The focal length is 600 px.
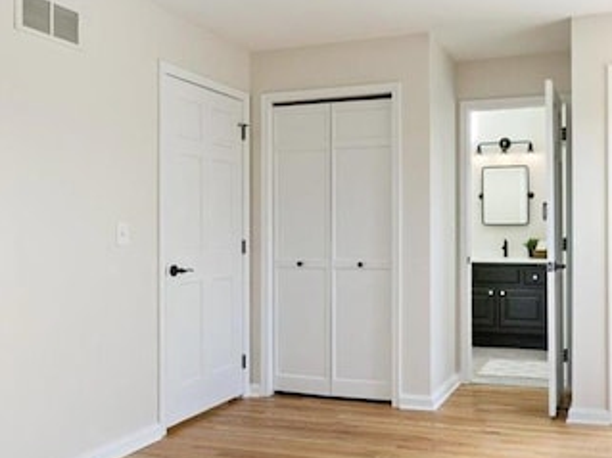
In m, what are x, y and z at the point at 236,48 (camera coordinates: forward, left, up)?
(4.46, 0.45, 1.28)

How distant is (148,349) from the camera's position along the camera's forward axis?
3.69 m

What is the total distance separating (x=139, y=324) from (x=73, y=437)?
2.16 feet

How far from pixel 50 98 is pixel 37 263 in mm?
780

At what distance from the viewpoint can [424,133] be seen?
13.0ft

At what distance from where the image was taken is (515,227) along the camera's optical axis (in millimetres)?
6181

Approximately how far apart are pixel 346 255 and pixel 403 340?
2.37ft

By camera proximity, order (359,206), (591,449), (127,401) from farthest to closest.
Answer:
(359,206) → (127,401) → (591,449)

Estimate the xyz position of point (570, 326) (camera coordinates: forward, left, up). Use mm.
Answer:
(3774, -1779, -663)

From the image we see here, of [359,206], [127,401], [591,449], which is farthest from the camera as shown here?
[359,206]

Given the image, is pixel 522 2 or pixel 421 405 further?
pixel 421 405

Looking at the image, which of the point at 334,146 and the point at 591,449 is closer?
the point at 591,449

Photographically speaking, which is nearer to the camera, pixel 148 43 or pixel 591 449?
pixel 591 449

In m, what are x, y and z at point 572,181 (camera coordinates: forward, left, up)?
(3.48, -1.65, 0.30)

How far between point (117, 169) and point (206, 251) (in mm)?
887

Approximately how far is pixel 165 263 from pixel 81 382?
0.83m

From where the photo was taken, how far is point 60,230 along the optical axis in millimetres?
3179

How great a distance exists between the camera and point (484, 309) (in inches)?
230

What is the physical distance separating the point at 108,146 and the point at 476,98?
105 inches

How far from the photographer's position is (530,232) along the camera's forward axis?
20.0 feet

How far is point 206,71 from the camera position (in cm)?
417

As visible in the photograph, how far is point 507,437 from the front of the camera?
10.7ft

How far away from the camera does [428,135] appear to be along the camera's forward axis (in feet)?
13.0
